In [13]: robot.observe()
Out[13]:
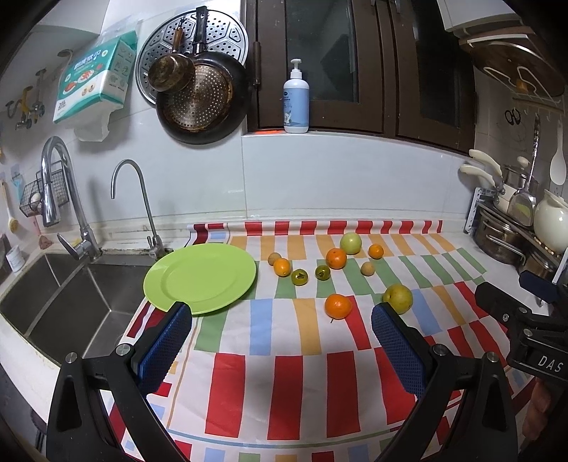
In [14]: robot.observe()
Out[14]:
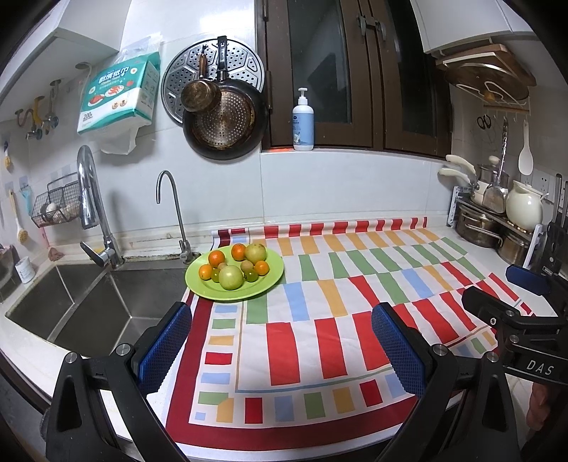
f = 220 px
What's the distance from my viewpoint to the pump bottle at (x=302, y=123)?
~53.6 cm
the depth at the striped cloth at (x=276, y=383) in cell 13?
~22.2 cm
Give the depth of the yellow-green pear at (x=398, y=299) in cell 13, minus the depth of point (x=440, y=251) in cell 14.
-22.8 cm
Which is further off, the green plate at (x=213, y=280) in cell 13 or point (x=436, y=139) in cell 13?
point (x=436, y=139) in cell 13
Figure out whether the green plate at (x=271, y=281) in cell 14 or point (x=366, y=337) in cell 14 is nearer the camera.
point (x=366, y=337) in cell 14
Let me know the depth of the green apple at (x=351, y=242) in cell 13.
~45.4 cm
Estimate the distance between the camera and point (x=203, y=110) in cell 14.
~43.4 cm
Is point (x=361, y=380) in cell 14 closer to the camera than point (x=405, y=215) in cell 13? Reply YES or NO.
YES
